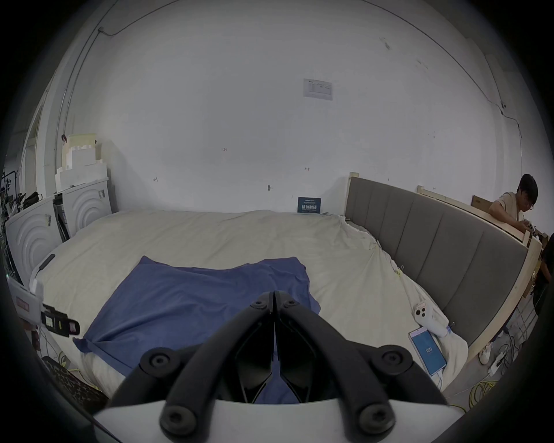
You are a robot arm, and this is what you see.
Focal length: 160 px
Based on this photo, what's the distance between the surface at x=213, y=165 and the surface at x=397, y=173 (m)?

It's about 1.536 m.

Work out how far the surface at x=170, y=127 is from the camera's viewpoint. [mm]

It's 980 mm away.

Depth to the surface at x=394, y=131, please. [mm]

Estimated at 1029 mm.

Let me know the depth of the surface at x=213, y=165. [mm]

About 1113 mm from the camera.

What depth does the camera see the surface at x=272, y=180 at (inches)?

46.1 in, roughly.

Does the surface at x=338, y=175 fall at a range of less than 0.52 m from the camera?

nope

